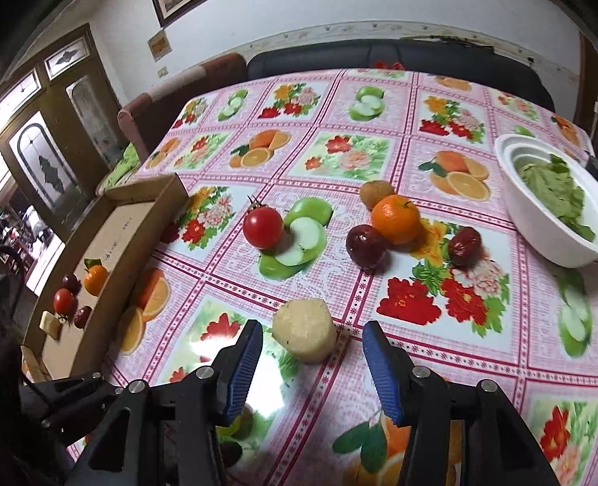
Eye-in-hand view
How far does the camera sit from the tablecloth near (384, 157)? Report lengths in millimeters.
Approximately 236mm.
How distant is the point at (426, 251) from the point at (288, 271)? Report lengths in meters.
Approximately 0.102m.
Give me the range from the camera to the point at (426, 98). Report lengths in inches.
Approximately 10.7in.
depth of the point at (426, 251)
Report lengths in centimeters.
Approximately 15.8cm.
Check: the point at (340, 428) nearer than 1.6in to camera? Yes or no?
No.
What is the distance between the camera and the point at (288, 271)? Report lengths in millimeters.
Approximately 175mm.
